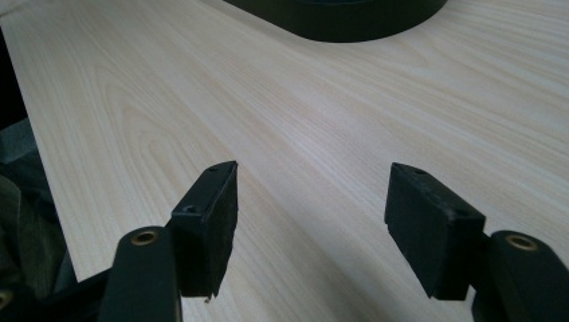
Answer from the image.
Please compute the straight-line distance between the pale wooden table at x=201, y=101 and the point at x=349, y=20.
Answer:
Roughly 119 millimeters.
Need to know the nearer one: pixel x=379, y=222 or the pale wooden table at x=201, y=101.
Answer:
Pixel x=379, y=222.
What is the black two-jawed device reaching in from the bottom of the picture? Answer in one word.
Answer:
Gripper
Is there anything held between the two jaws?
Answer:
No, nothing is held there.
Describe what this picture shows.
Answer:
An open black gripper is held over a pale wood-grain surface, with part of a dark rounded object at the top and some dark fabric at the left edge.
